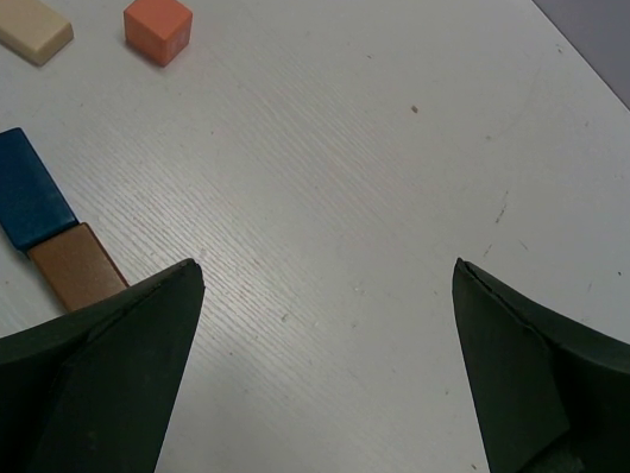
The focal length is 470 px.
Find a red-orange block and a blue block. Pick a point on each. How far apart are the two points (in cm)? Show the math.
Red-orange block: at (157, 21), depth ≈ 28.2 cm
Blue block: at (4, 164), depth ≈ 23.1 cm
Difference across the image ≈ 10.9 cm
Depth difference = 28.2 − 23.1 = 5.1 cm
Total distance = √(difference across the image² + depth difference²) = √(10.9² + 5.1²) = 12.0 cm
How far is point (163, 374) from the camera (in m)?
0.119
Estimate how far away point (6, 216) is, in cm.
22.6
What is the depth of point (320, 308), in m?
0.303
